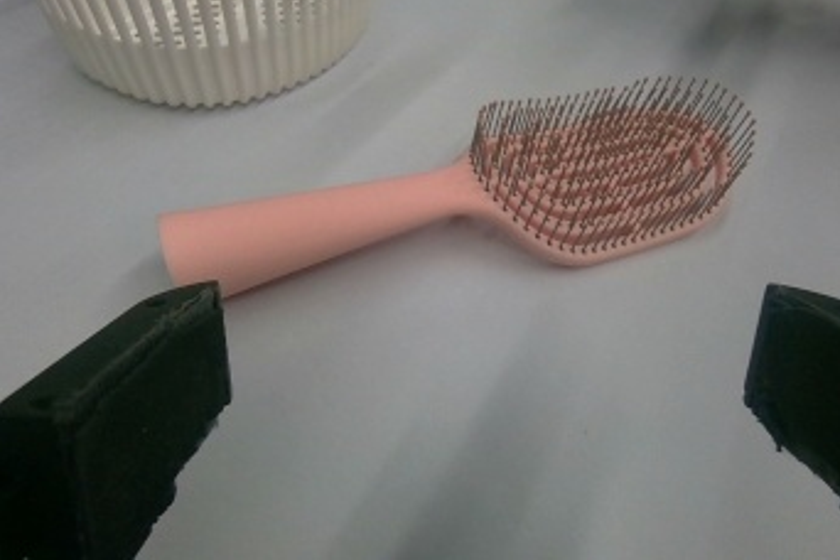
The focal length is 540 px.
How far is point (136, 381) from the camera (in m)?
0.064
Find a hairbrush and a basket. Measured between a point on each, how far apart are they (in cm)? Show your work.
Hairbrush: pixel (497, 197), depth: about 20.0 cm
Basket: pixel (200, 33), depth: about 19.9 cm
Gap in the image plane: about 12.8 cm
Depth gap = 20.0 - 19.9 = 0.1 cm
Straight-line distance = sqrt(gap in the image plane^2 + depth gap^2) = sqrt(12.8^2 + 0.1^2) = 12.8 cm
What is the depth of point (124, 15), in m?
0.190
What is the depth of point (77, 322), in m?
0.169
